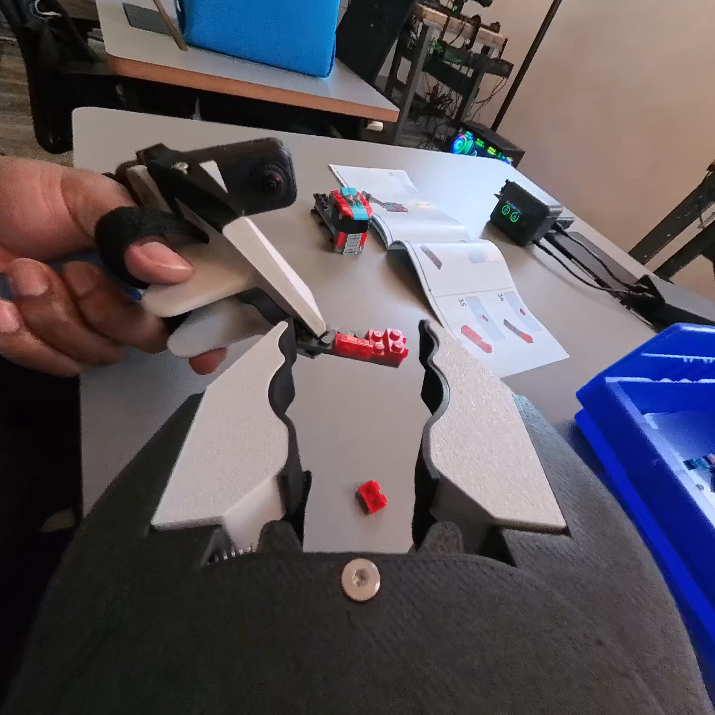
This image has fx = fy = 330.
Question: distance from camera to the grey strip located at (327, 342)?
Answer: Approx. 5.5 inches.

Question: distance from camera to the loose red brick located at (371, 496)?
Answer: Approx. 7.4 inches.

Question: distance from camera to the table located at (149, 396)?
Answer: Approx. 7.8 inches.

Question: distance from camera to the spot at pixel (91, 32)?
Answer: Approx. 40.9 inches.

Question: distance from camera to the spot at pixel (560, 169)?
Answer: Approx. 97.1 inches.

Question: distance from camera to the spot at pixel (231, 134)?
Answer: Approx. 17.5 inches.

